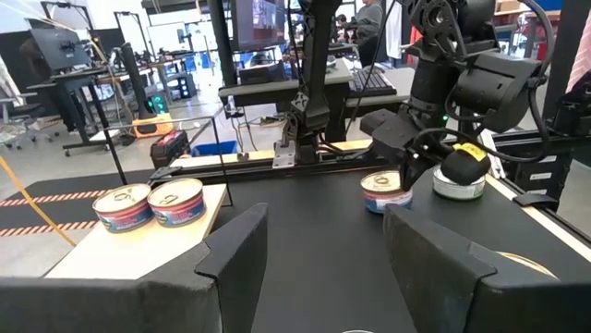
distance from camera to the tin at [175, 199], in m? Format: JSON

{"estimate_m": 0.465}

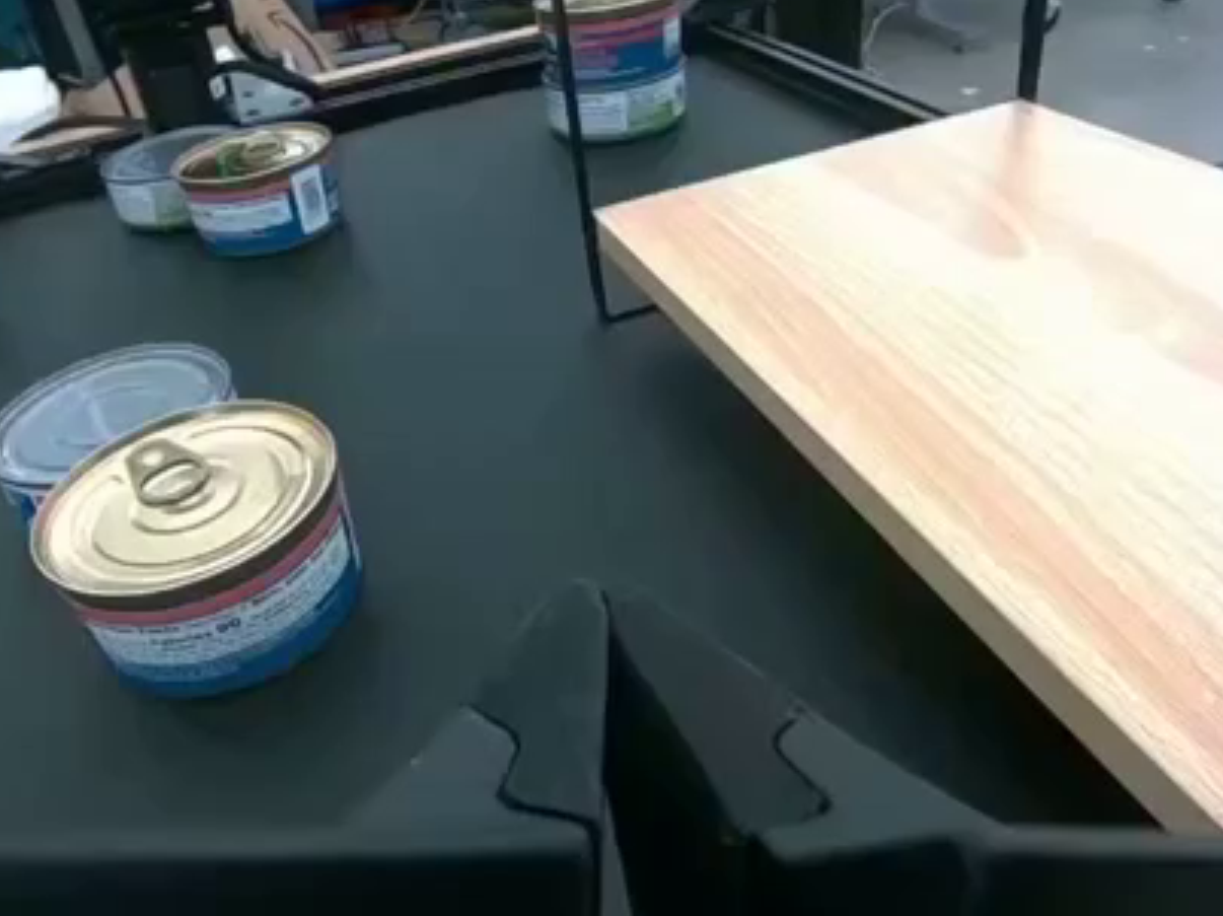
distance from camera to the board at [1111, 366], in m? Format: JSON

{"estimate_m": 0.258}

